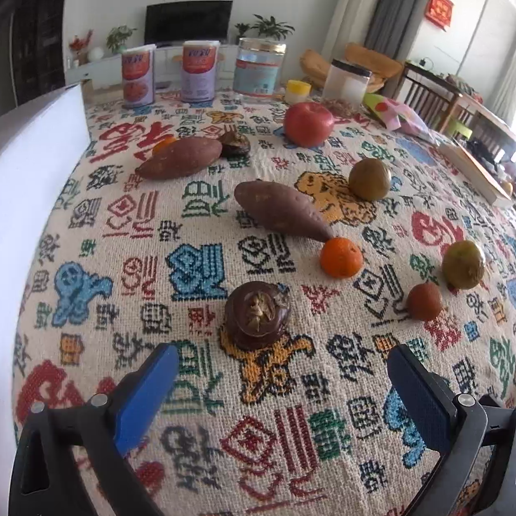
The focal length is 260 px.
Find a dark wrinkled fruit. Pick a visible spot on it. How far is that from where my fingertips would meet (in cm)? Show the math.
Where the fingertips would meet: pixel (281, 339), depth ≈ 13.1 cm
Dark wrinkled fruit: pixel (256, 308), depth ≈ 14.5 cm
Ahead = object depth - fingertip depth = 14.5 - 13.1 = 1.4 cm
Right of the fingertips ≈ -1.4 cm
Down from the fingertips ≈ -1.5 cm
Distance = √(ahead² + right² + down²) = √(1.4² + (-1.4)² + (-1.5)²) = 2.5 cm
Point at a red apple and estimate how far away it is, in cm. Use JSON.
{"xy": [309, 123], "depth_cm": 27.9}
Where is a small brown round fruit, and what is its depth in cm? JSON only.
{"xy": [423, 300], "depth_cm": 17.9}
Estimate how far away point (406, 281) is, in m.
0.214
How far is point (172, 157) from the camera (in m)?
0.210
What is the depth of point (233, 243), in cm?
20.0
